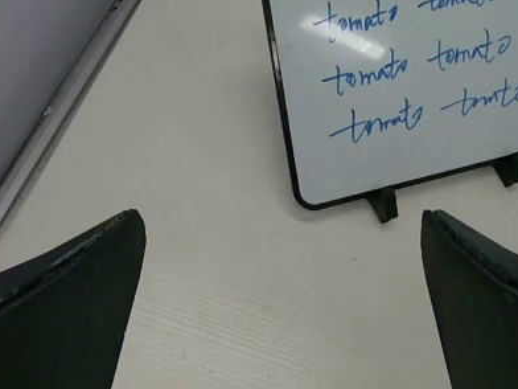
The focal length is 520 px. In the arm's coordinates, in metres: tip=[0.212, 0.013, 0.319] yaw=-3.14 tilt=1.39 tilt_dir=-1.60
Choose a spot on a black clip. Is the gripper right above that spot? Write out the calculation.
Black clip: at (381, 200)
Spot straight below the gripper: (236, 364)
Offset right in the picture ≈ 0.120 m
Offset up in the picture ≈ 0.141 m
Picture right, in the arm's axes = (cos(yaw), sin(yaw)) = (cos(-3.14), sin(-3.14)) = (-1.000, -0.002)
Picture up, in the arm's axes = (-sin(yaw), cos(yaw)) = (0.002, -1.000)
Move = offset right · picture right + offset up · picture up = 0.120 · (-1.000, -0.002) + 0.141 · (0.002, -1.000) = (-0.120, -0.141) m
Target = tip + move = (0.212, 0.013) + (-0.120, -0.141) = (0.092, -0.128) m
Distance to move = √((-0.120)² + (-0.141)²) = 0.185 m
Lined up (within 0.02 m)? 0.185 ≥ 0.02, so no
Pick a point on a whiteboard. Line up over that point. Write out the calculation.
Whiteboard: at (419, 57)
Spot straight below the gripper: (236, 364)
Offset right in the picture ≈ 0.140 m
Offset up in the picture ≈ 0.250 m
Picture right, in the arm's axes = (cos(yaw), sin(yaw)) = (cos(-3.14), sin(-3.14)) = (-1.000, -0.002)
Picture up, in the arm's axes = (-sin(yaw), cos(yaw)) = (0.002, -1.000)
Move = offset right · picture right + offset up · picture up = 0.140 · (-1.000, -0.002) + 0.250 · (0.002, -1.000) = (-0.140, -0.250) m
Target = tip + move = (0.212, 0.013) + (-0.140, -0.250) = (0.072, -0.237) m
Distance to move = √((-0.140)² + (-0.250)²) = 0.287 m
Lined up to begin with (within 0.02 m)? 0.287 ≥ 0.02, so no
